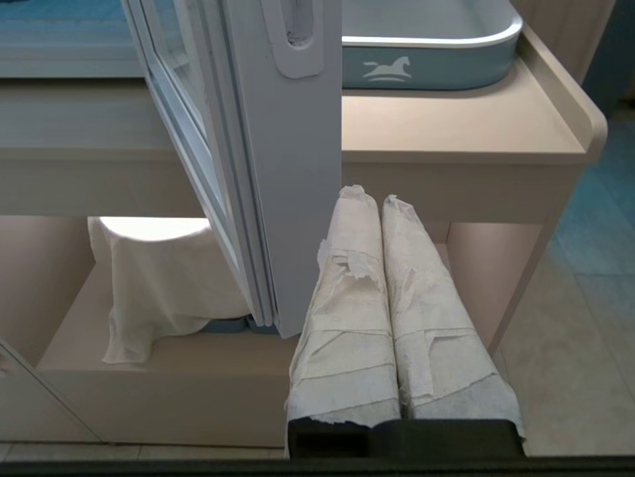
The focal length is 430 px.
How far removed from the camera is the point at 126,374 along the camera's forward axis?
0.823 meters

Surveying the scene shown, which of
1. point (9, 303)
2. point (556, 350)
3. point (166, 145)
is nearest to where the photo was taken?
point (166, 145)

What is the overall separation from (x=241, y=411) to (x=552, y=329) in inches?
38.53

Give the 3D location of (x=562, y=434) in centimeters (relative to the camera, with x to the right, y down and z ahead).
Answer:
(65.1, 52.1, 110.1)

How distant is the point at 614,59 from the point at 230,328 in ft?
6.980

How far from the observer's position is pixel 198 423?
965 mm

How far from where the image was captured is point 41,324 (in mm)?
838

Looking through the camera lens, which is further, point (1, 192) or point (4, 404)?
point (4, 404)

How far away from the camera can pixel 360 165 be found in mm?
440

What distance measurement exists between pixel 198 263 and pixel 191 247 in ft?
0.103

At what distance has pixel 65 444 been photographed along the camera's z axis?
3.580 feet

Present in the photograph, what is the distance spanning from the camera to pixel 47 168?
46.8cm

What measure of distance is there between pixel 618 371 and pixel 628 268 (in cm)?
42.1

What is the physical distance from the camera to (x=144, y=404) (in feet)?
2.982

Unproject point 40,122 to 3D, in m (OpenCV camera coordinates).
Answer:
(-0.299, -0.126, 0.481)

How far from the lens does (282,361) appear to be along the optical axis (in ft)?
2.671

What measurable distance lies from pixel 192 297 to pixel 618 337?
127.0cm

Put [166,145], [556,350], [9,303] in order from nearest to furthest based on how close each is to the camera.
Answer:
1. [166,145]
2. [9,303]
3. [556,350]

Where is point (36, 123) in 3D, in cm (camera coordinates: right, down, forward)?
(-30.1, -12.4, 47.9)

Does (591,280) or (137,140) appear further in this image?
(591,280)

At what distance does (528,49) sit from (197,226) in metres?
0.543

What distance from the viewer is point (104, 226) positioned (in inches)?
29.30

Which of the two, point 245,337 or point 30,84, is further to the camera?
point 245,337
